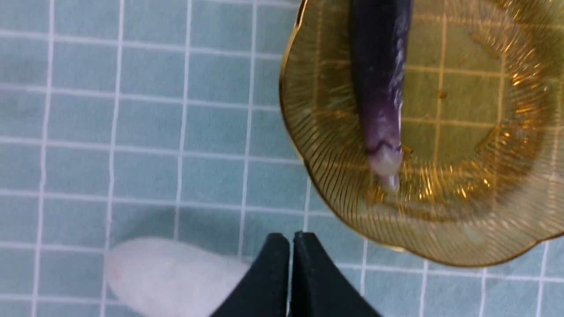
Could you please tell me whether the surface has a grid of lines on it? Yes, it does.
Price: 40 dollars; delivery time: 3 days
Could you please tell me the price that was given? 40 dollars
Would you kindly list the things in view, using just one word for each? Bowl, eggplant, radish, gripper, tiles
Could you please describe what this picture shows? A gripper reaches over a pale blue tiled surface with a white object beside it and an amber glass dish holding a dark purple vegetable.
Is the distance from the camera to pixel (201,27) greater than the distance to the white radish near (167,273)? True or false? true
